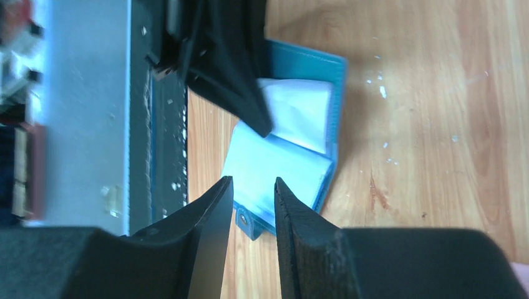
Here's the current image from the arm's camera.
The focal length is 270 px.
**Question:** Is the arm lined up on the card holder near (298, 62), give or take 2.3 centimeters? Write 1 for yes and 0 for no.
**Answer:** 0

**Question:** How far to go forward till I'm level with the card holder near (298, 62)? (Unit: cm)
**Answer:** 7.9 centimeters or so.

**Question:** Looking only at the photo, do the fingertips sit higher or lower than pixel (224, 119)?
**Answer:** In the photo, the fingertips appear lower than pixel (224, 119).

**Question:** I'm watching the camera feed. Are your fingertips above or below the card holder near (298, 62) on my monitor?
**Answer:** The fingertips appear below the card holder near (298, 62) in the picture.

